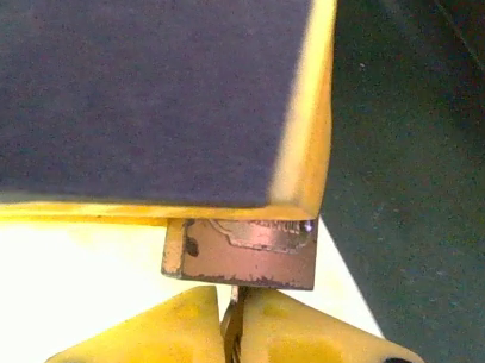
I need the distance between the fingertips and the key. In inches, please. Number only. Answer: 0.9
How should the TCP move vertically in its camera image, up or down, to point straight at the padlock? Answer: up
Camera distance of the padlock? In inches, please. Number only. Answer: 3.0
